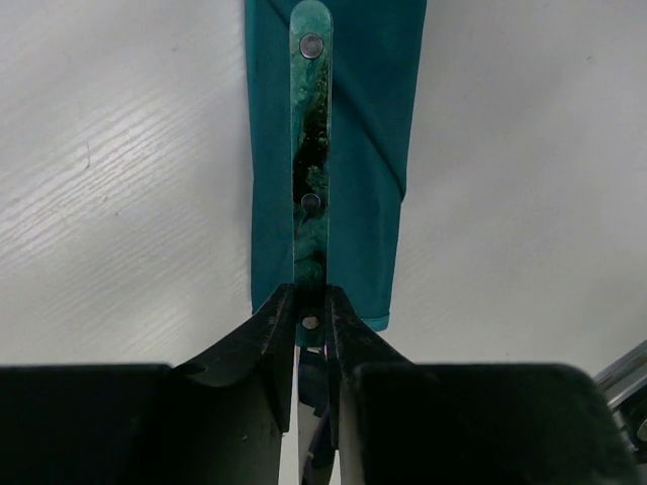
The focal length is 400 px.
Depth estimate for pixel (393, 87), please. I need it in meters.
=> 0.194 m
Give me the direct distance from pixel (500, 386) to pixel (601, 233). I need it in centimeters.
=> 30.7 cm
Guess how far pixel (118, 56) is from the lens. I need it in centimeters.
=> 17.5 cm
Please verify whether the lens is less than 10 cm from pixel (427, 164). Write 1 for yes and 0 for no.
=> 0
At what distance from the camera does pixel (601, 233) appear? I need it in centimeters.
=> 27.9 cm
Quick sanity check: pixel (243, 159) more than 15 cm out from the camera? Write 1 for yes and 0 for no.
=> 1
